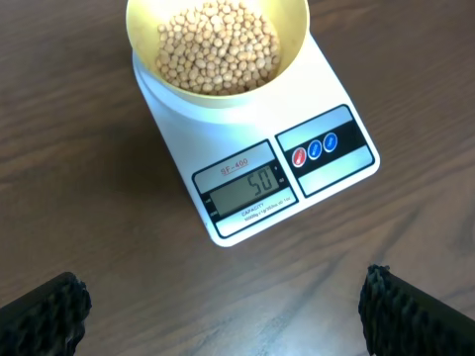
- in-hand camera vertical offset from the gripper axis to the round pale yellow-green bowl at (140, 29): up: 0.068 m
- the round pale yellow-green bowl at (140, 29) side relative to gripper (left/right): left
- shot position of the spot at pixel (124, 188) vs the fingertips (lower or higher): higher
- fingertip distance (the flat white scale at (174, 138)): 0.173 m
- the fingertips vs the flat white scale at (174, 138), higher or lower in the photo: lower
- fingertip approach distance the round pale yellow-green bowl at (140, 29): 0.165 m
